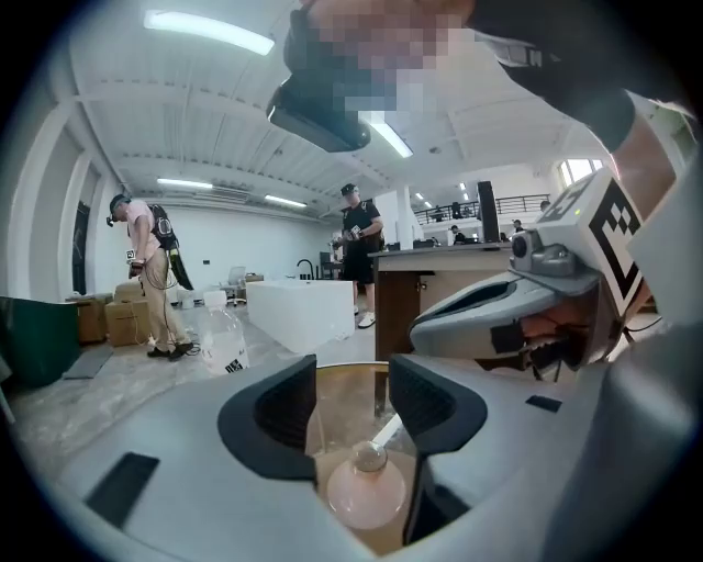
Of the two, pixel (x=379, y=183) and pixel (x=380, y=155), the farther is pixel (x=379, y=183).
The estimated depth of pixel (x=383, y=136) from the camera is 2.03 metres.
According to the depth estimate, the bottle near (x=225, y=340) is 0.18 metres from the camera.
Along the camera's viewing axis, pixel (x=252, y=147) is 2.35 metres out.
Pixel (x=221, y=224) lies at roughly 3.93 metres from the camera.
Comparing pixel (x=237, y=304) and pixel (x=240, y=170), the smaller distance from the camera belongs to pixel (x=240, y=170).
